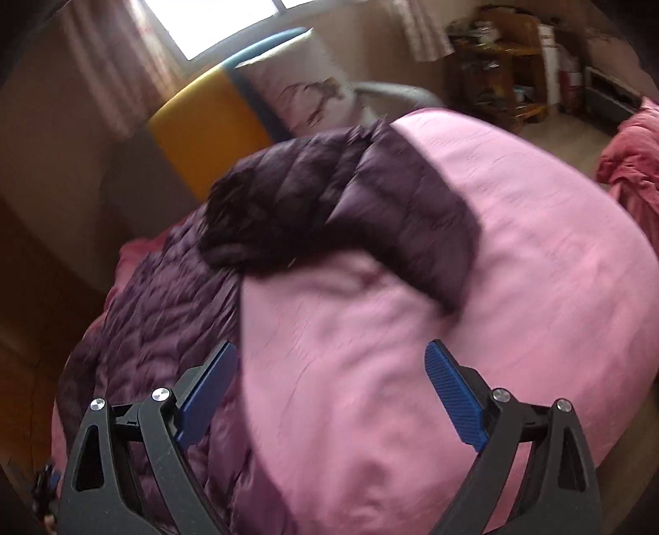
How far apart, point to point, are the pillow located at (297, 86) and the yellow headboard located at (205, 123) (centimetres)? Tell me briefly.
It's about 37.8 cm.
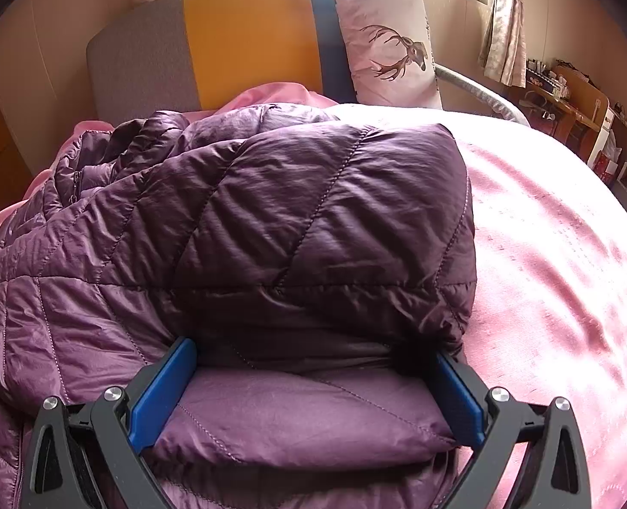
How far apart, point to point, are the spot at pixel (425, 327) and the purple quilted jacket located at (263, 220) (centimetres)? Tell me briefly.
It's about 6.8 cm.
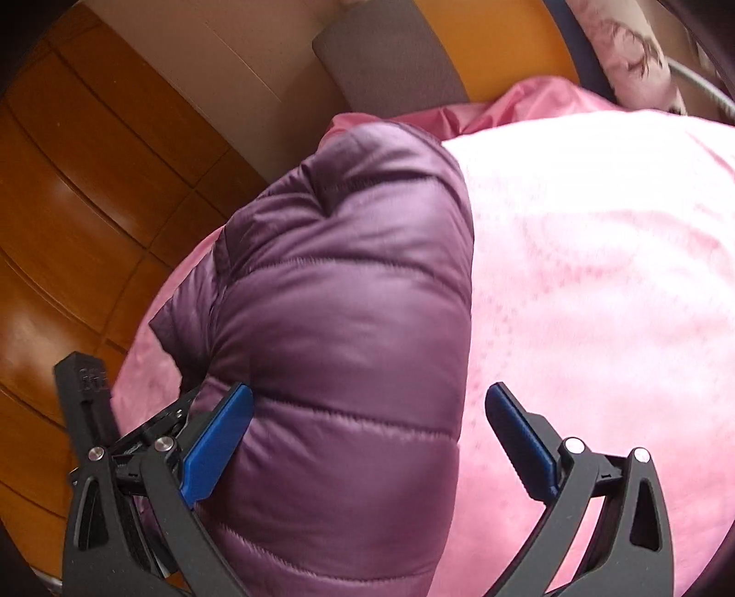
How far apart, point to point, are the spot at pixel (223, 434) and the spot at pixel (206, 93) (centimetres)? Tell me briefly.
It's about 167.9 cm.
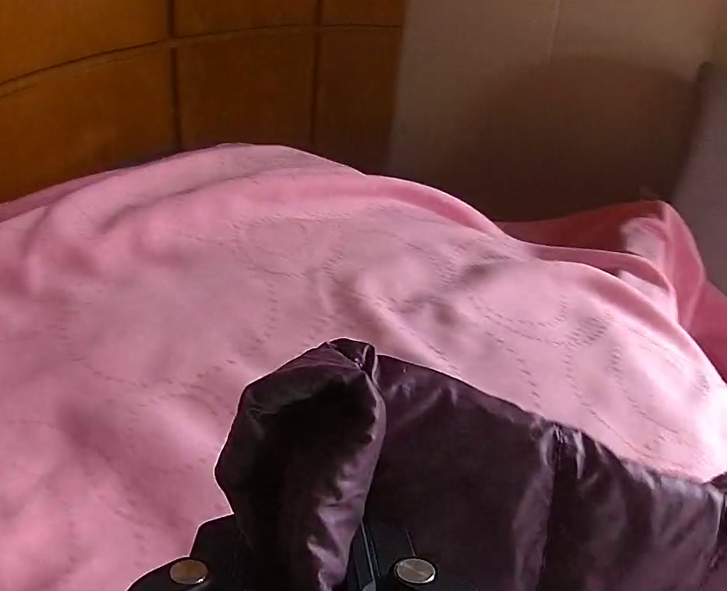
How far apart, point to point, are the pink bed cover located at (119, 349) and the spot at pixel (371, 64) (centimetres)? Tell me briefly.
It's about 113.5 cm.
